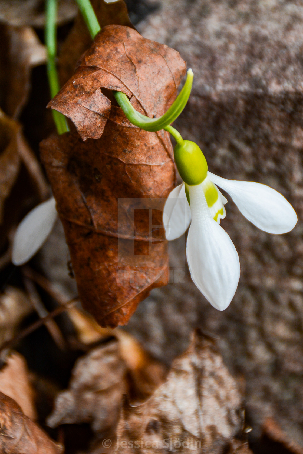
> What's the camera depth reading for the veined dead leaf at (116,173)?
A) 9.2 cm
B) 18.2 cm
A
> What's the camera depth reading for the curved green stem at (162,119)?
A) 3.8 cm
B) 7.5 cm
C) 2.0 cm
B
> What's the camera depth reading for the snowdrop flower at (208,218)?
A) 5.6 cm
B) 8.6 cm
C) 3.6 cm
B
> What's the camera depth reading for the outer white petal at (210,253)?
A) 14.8 cm
B) 8.3 cm
B
> What's the camera depth reading for the point at (59,177)?
A) 20.0 cm
B) 9.6 cm
C) 4.6 cm
B
> What's the camera depth reading for the point at (111,140)?
A) 39.6 cm
B) 83.2 cm
C) 8.9 cm
D) 18.8 cm
C
> Need to know the nearer one: the point at (99,296) or the point at (145,14).
A) the point at (99,296)
B) the point at (145,14)
A
> Can you measure the snowdrop flower at (208,218) to the curved green stem at (162,119)?
2.2 cm
